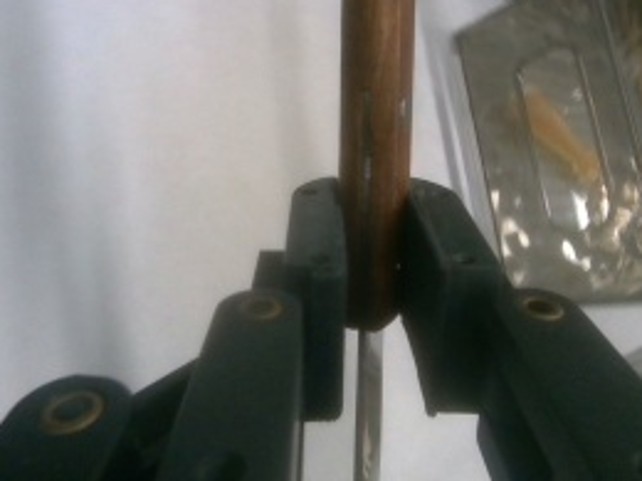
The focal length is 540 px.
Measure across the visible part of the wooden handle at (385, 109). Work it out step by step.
Physical size ≈ 1.2 cm
Edge pixels: (342, 108), (411, 110)
Size in pixels = √((411 − 342)² + (110 − 108)²) = 69 px
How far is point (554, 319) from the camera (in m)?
0.07
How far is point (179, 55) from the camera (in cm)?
18.1
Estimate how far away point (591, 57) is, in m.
0.23
